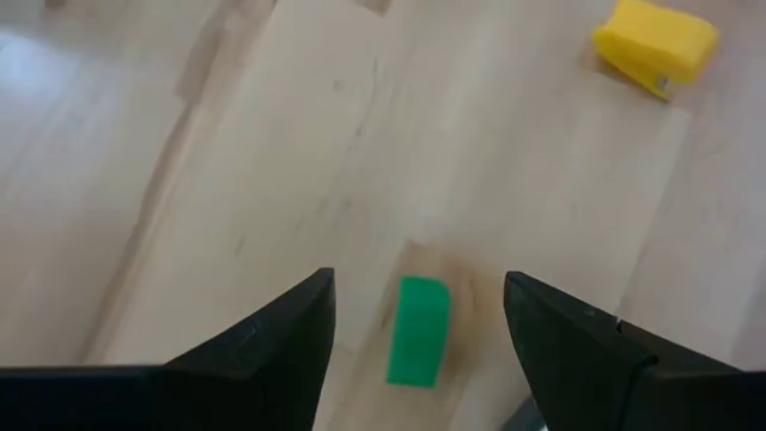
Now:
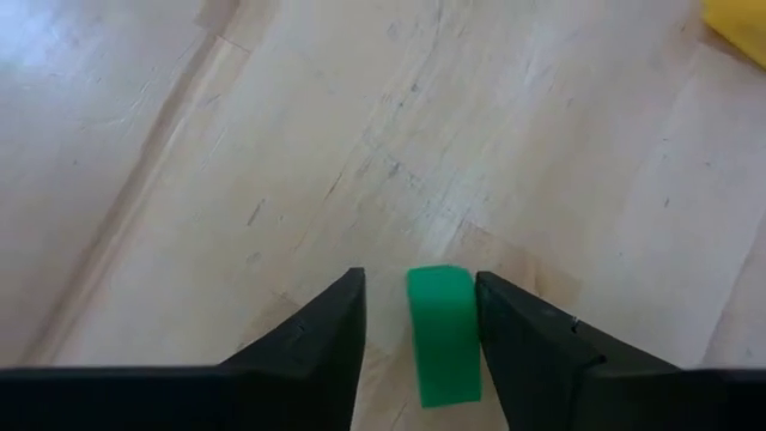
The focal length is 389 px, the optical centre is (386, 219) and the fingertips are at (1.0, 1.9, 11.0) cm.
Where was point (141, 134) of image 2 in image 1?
[142, 188]
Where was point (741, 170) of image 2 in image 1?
[635, 174]
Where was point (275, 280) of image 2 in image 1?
[264, 290]
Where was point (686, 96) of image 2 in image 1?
[588, 115]
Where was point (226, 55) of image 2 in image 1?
[202, 120]
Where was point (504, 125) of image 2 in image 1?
[438, 153]
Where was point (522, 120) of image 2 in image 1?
[452, 147]
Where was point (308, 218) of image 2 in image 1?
[284, 245]
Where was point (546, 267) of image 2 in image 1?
[478, 270]
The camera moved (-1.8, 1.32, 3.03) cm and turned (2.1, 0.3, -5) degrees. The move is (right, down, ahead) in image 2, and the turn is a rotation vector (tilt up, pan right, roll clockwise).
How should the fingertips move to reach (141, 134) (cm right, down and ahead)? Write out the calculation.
In image 1: (142, 188)
Lens distortion: small
Corrected for the turn = (142, 188) rotated by (-2.1, -0.3, 5) degrees = (143, 181)
Disparity in y = 181 - 134 = 47 px
Pixels from centre = 181 - 219 = -38 px
Depth = (focal length * move down - pixels from centre * move ahead) / disparity = (389 * 1.32 - (-38) * 3.03) / 47 = (513.48 - (-115.14)) / 47 = 628.62 / 47 = 13.4 cm
Right of the camera = (x - centre x) * depth / focal length = (141 - 386) * 13.4 / 389 = -8.4 cm
Down from the camera = (y - centre y) * depth / focal length = (134 - 219) * 13.4 / 389 = -2.9 cm
Offset = (right, down, depth) - fingertips = (-8.4, -2.9, 13.4) - (1.0, 1.9, 11.0) = (-9.4, -4.8, 2.4) cm
Would the fingertips close on that exact spot? no
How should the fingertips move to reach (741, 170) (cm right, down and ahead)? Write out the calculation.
In image 1: (635, 174)
Lens distortion: small
Corrected for the turn = (635, 174) rotated by (-2.1, -0.3, 5) degrees = (634, 210)
Disparity in x = 634 - 741 = -107 px
Pixels from centre = 634 - 386 = 248 px
Depth = (focal length * move right - pixels from centre * move ahead) / disparity = (389 * (-1.8) - 248 * 3.03) / (-107) = (-700.2 - 751.44) / (-107) = -1451.64 / (-107) = 13.6 cm
Right of the camera ≈ 12.6 cm
Down from the camera ≈ -1.7 cm
Offset = (right, down, depth) - fingertips = (12.6, -1.7, 13.6) - (1.0, 1.9, 11.0) = (11.6, -3.6, 2.6) cm
Would the fingertips close on that exact spot? no
